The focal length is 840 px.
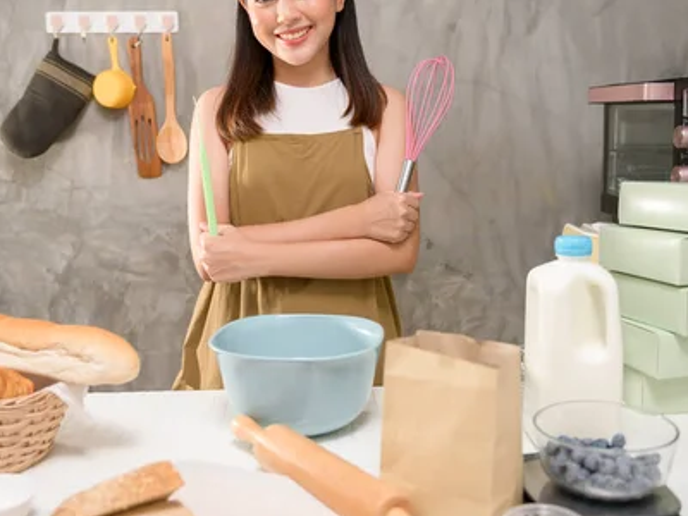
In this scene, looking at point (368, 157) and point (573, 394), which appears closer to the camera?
point (573, 394)

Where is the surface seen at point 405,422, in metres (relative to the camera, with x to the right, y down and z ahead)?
(0.06, 0.16, 0.80)

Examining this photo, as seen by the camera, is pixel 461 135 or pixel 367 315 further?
pixel 461 135

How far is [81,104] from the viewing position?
94.9 inches

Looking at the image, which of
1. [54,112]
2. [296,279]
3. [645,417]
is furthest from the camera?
[54,112]

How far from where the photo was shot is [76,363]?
0.97m

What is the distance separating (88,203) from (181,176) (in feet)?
0.94

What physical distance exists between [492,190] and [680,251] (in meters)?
1.45

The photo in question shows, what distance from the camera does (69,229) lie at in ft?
8.18

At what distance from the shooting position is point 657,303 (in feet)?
3.73

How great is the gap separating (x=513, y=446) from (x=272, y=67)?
3.82ft

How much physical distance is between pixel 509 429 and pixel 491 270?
1814mm

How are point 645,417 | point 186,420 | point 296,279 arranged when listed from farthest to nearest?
point 296,279
point 186,420
point 645,417

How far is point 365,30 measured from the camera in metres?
2.45

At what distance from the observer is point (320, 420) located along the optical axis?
100 cm

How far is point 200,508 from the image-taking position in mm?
826

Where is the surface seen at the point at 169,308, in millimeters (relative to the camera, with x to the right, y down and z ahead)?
(-524, 152, 2529)

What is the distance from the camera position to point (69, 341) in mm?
971

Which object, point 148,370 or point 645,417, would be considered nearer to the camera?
point 645,417

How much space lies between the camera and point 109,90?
238 centimetres

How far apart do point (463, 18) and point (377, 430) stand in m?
1.71

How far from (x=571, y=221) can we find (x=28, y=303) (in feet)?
5.45

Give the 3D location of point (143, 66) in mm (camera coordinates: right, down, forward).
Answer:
(-584, -559, 2432)
